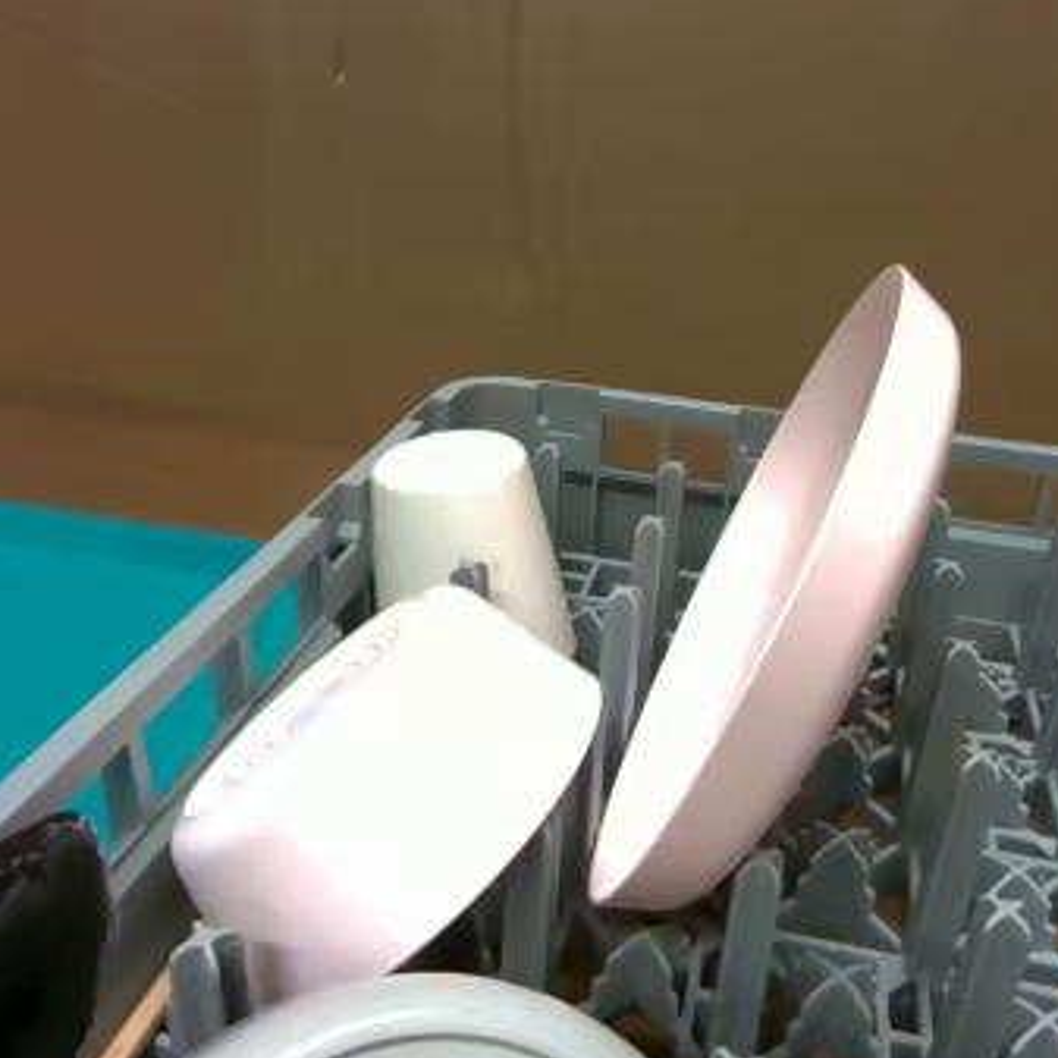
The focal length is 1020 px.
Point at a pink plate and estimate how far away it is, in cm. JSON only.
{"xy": [805, 576], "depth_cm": 18.6}
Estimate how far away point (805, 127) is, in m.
0.522
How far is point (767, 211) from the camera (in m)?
0.543
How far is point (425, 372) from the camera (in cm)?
62.1
